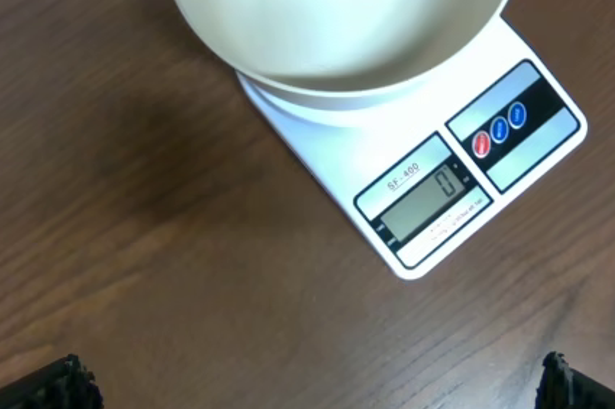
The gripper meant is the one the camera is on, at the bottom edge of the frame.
The approach depth from the fingertips to the blue MODE button at <515, 110> is about 220 millimeters.
The gripper is lined up with the blue MODE button at <515, 110> once it moves 121 millimeters right and 9 millimeters up.
Measured sideways from the fingers, the position of the white scale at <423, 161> is 63 millimeters right.
The white scale lies ahead of the gripper tips, along the gripper axis, by 203 millimeters.
